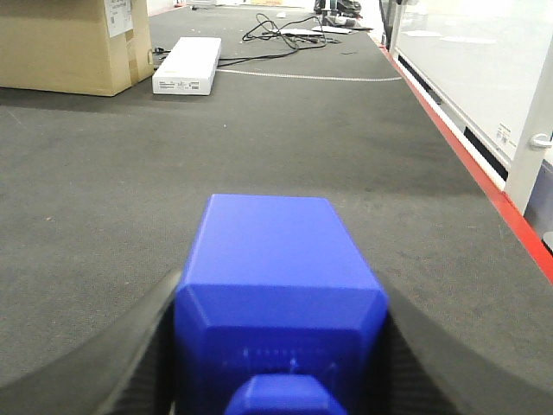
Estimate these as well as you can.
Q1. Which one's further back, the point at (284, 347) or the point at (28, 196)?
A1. I'd go with the point at (28, 196).

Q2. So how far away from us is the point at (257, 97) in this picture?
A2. Around 110.3 centimeters.

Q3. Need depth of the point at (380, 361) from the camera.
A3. About 9.5 centimeters.

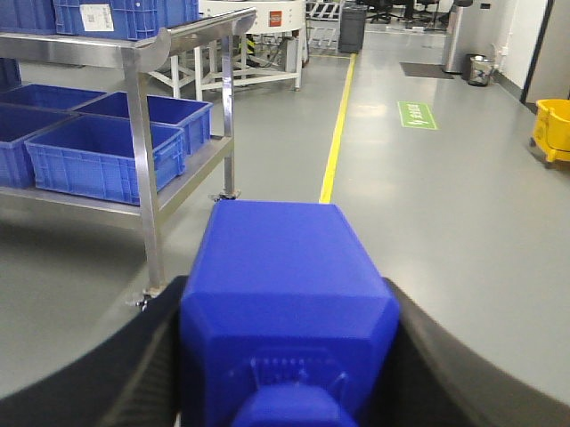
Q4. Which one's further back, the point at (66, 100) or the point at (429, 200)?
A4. I'd go with the point at (429, 200).

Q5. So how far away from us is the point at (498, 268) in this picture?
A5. Around 189.0 centimeters.

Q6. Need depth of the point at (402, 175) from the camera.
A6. About 265.3 centimeters.

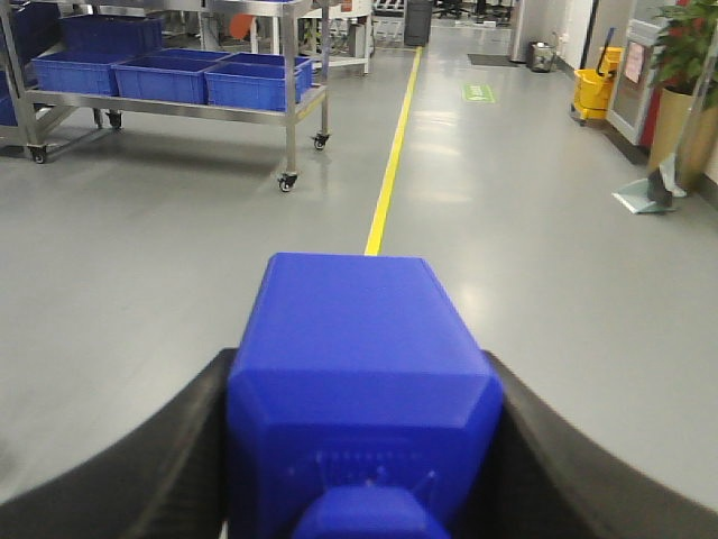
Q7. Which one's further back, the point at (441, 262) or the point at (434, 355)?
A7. I'd go with the point at (441, 262).

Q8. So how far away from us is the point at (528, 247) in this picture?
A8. Around 239.0 centimeters.

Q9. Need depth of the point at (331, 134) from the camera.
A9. About 367.4 centimeters.

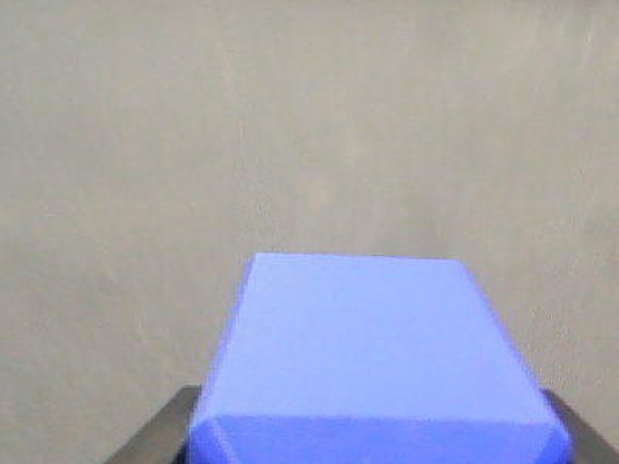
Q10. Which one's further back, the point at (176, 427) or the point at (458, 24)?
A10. I'd go with the point at (458, 24).

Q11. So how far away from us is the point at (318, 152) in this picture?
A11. Around 47.4 centimeters.

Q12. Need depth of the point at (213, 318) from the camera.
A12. About 40.8 centimeters.

